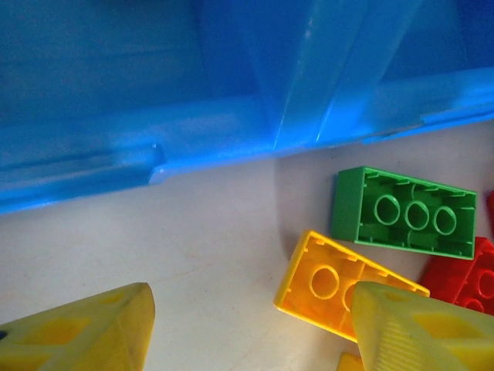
Suppose a haze effect is added that grows stronger toward the top of the picture; which of the red brick at (463, 278) or the upturned green brick at (405, 212) looks hazier?
the upturned green brick
Seen from in front of a backlit sign showing this photo, does the red brick at (463, 278) appear to the left or right of the orange-yellow brick at (324, 282)?
right
If a robot mixed up left and right and fetched what it thought was the right one of the upturned green brick at (405, 212) and the orange-yellow brick at (324, 282) in this image, which would it bring, the orange-yellow brick at (324, 282) or the upturned green brick at (405, 212)?
the orange-yellow brick
Turn this picture through a half turn: is the upturned green brick at (405, 212) then on the left or right of it?
left
